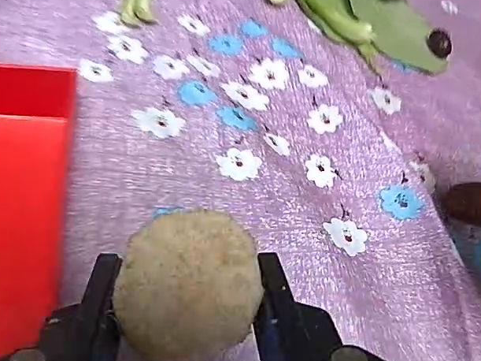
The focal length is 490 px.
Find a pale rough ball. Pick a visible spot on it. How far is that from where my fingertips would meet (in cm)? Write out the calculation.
Where the fingertips would meet: at (187, 267), depth ≈ 13.1 cm
Pale rough ball: at (187, 294), depth ≈ 9.5 cm
Forward = object depth − fingertip depth = 9.5 − 13.1 = -3.6 cm
Right of the fingertips ≈ 0.0 cm
Down from the fingertips ≈ -0.4 cm
Total distance = √(forward² + right² + down²) = √((-3.6)² + 0.0² + (-0.4)²) = 3.6 cm
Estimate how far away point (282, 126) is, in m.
0.27
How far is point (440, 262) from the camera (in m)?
0.22
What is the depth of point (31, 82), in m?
0.22
